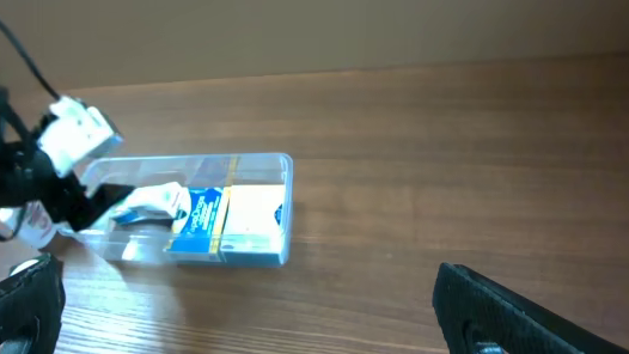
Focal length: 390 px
How far is the container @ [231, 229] from where the fingertips are (cm)? Answer in JSON. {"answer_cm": 44.1}
